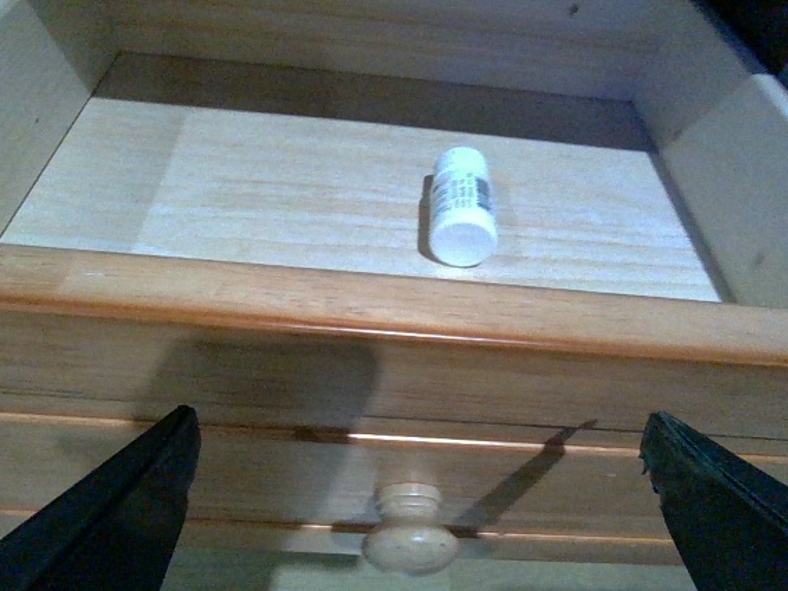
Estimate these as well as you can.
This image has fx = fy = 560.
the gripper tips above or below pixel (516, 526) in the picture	above
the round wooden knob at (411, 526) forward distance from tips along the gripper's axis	0.7in
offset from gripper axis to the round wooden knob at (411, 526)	right by 0.1in, then down by 1.9in
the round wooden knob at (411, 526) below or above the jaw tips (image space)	below
